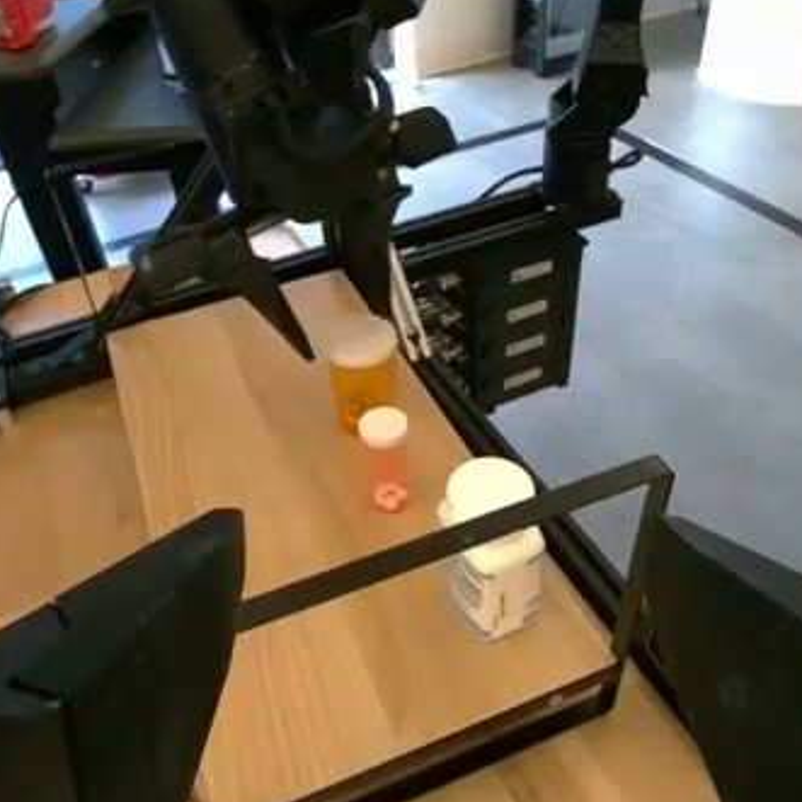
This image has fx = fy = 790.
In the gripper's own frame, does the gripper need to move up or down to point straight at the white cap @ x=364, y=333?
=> Move down.
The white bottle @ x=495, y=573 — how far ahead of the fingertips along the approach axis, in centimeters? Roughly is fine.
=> 21 cm more.
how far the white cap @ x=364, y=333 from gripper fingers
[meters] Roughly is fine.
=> Around 0.38 m to the white cap @ x=364, y=333.
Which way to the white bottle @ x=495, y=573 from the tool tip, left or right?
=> Going by the photo, right.
